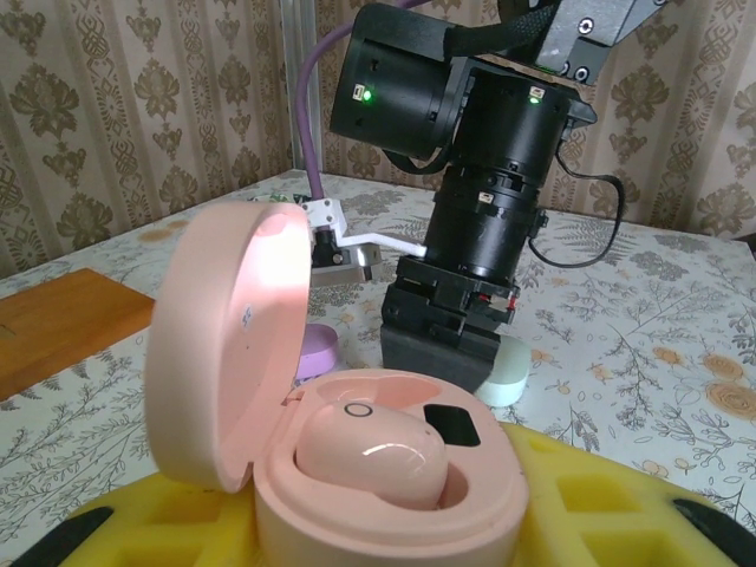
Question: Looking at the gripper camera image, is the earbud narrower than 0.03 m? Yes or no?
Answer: yes

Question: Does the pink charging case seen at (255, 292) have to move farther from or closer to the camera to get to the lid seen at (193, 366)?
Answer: closer

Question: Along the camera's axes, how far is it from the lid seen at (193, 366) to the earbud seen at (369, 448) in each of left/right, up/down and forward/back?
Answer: right: 0.020 m, down: 0.013 m, forward: 0.009 m

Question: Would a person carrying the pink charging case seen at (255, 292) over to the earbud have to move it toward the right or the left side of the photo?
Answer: right

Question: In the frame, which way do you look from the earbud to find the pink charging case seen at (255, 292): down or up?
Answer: up

